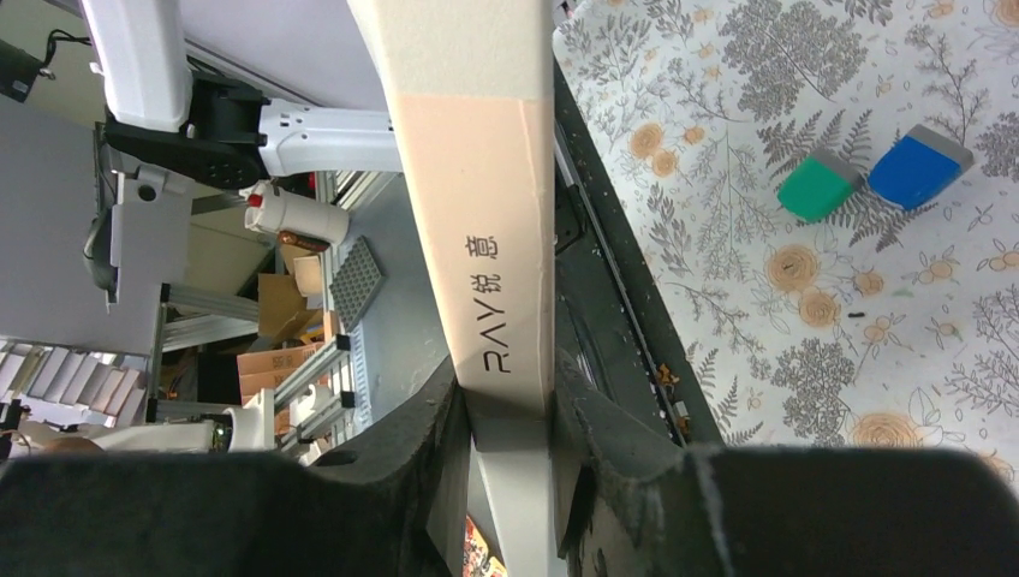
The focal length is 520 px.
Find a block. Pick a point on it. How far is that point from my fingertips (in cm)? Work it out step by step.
Where the fingertips would meet: pixel (511, 358), depth ≈ 14.9 cm
Block: pixel (928, 159), depth ≈ 36.5 cm
Ahead = object depth - fingertip depth = 36.5 - 14.9 = 21.6 cm
Right of the fingertips ≈ 29.5 cm
Down from the fingertips ≈ -11.4 cm
Total distance = √(ahead² + right² + down²) = √(21.6² + 29.5² + (-11.4)²) = 38.3 cm
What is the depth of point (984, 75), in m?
0.371
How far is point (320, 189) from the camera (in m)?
1.160
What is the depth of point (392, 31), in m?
0.068
